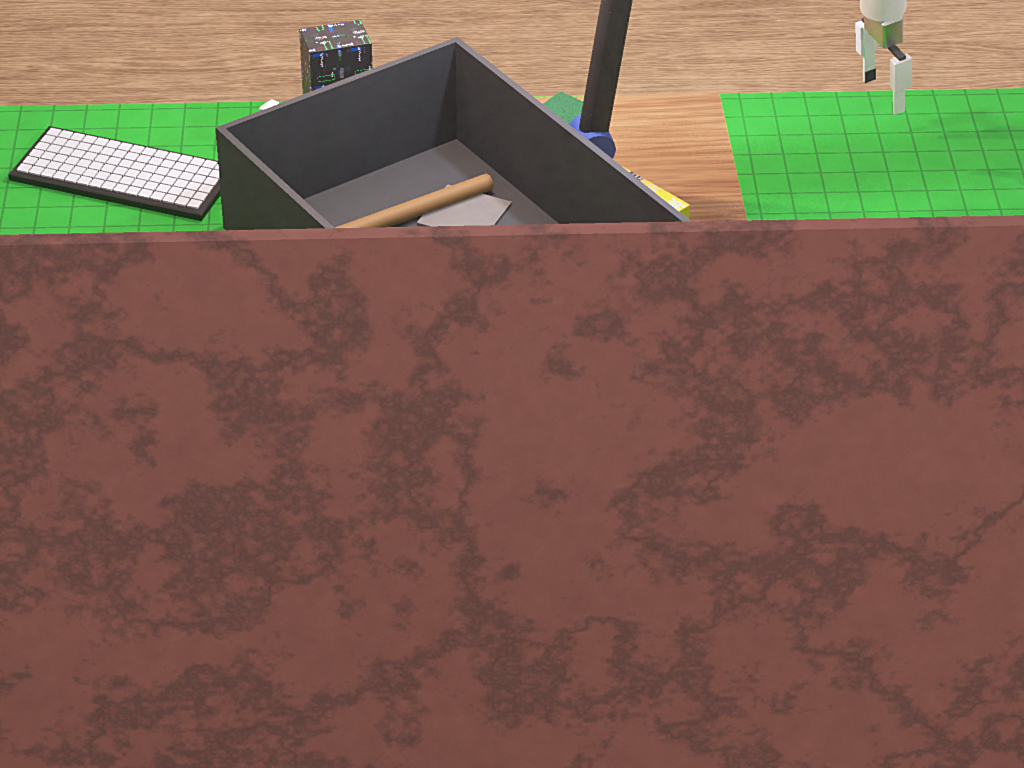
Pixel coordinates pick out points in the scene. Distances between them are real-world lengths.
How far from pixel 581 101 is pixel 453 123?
0.198m

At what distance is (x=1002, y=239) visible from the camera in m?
3.127

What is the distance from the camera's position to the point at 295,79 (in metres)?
5.208

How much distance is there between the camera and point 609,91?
3.761 m

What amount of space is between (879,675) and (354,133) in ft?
3.478

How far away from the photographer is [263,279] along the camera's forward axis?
3.123m

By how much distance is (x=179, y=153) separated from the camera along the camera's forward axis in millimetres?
3940

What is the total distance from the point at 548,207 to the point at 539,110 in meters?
0.152

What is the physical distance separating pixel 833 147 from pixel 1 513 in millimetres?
1368

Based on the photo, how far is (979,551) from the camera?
3442 millimetres

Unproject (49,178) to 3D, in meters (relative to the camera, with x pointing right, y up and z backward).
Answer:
(-0.660, 0.293, -3.890)

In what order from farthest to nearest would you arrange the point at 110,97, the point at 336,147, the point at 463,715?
the point at 110,97
the point at 336,147
the point at 463,715

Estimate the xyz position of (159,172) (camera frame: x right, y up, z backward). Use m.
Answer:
(-0.504, 0.303, -3.898)

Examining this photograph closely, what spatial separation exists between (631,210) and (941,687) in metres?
0.755

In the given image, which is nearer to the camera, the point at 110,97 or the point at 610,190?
the point at 610,190

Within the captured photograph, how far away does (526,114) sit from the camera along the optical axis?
3791 mm

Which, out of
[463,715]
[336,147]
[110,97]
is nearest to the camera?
[463,715]

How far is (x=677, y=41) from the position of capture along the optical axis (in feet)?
17.443

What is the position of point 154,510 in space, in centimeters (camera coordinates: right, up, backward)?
(-43.9, -15.5, -334.4)

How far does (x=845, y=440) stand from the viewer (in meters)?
3.314

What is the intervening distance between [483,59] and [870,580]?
0.946 metres

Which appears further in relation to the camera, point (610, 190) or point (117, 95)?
point (117, 95)

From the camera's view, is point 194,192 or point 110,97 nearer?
point 194,192
